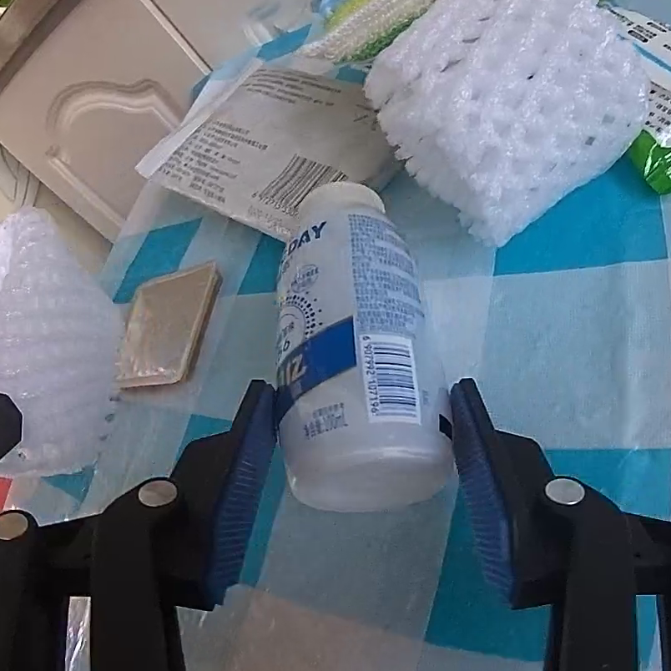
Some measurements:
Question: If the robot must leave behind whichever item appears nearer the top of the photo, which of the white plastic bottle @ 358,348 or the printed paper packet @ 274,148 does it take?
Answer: the white plastic bottle

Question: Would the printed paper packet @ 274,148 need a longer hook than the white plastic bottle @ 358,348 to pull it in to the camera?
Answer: yes

